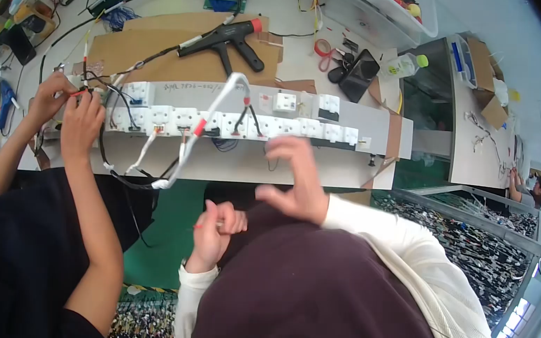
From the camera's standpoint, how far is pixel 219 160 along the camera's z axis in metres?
0.462

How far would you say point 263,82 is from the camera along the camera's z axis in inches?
18.51

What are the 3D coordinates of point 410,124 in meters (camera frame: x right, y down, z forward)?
(0.399, -0.130, 0.505)

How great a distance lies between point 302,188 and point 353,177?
31.8cm

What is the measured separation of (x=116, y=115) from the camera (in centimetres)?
30.5

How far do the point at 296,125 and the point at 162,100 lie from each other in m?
0.262

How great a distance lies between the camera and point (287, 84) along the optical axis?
1.627ft

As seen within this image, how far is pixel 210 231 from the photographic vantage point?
30.1 cm

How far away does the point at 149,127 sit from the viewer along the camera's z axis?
12.90 inches

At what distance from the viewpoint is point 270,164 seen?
480mm

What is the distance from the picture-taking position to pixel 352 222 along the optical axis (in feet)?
1.079

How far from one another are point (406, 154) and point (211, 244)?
54.1 centimetres

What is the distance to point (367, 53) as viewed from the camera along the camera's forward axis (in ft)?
1.688

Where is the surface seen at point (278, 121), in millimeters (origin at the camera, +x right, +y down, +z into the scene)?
(16, -87, 385)

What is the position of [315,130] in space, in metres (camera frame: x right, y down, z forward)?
(0.085, -0.072, 0.398)

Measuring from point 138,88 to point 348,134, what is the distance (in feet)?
1.321
